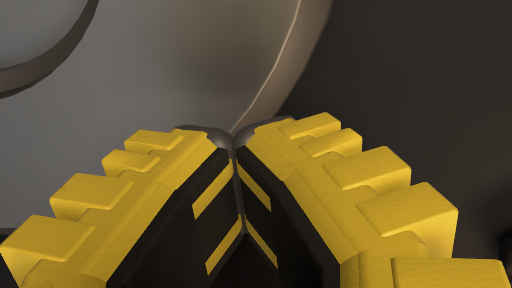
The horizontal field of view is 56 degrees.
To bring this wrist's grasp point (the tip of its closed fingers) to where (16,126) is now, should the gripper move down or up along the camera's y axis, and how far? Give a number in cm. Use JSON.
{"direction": "up", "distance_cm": 1.8}

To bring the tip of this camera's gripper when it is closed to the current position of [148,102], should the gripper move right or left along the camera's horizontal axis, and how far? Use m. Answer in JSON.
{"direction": "left", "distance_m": 0.028}

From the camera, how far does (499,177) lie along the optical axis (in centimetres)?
16.9

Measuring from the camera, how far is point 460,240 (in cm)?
18.5

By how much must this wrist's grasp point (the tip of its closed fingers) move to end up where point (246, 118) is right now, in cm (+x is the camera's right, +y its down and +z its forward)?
(0.1, -2.0, 2.8)

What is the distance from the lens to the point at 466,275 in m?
0.068

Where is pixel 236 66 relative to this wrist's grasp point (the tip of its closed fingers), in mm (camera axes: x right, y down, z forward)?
(-1, -35, 18)

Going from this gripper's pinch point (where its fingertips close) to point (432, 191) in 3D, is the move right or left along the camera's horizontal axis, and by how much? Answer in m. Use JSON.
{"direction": "right", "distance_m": 0.035}

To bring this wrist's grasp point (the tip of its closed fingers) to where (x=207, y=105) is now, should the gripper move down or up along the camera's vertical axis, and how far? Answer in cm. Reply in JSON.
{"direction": "up", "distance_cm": 2.4}

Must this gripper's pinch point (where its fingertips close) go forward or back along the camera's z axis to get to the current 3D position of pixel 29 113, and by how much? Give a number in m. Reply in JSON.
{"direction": "forward", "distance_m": 0.030}

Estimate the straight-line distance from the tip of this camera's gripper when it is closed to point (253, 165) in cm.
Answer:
1.7

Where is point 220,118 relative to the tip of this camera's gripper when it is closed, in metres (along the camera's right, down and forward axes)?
(-0.007, -0.020, 0.027)

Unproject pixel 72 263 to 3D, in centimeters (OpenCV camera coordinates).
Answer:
(-3.0, 2.0, 8.0)

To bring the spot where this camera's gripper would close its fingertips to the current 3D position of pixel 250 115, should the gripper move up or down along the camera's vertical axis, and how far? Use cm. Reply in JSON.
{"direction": "up", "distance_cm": 2.1}

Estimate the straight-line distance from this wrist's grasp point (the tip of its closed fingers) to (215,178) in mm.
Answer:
13

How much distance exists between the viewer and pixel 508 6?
0.451 feet

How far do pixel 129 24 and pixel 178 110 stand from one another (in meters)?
0.028

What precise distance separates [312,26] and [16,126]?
96mm

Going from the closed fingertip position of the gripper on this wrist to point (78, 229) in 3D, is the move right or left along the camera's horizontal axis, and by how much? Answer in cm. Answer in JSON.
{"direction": "left", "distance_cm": 2.8}
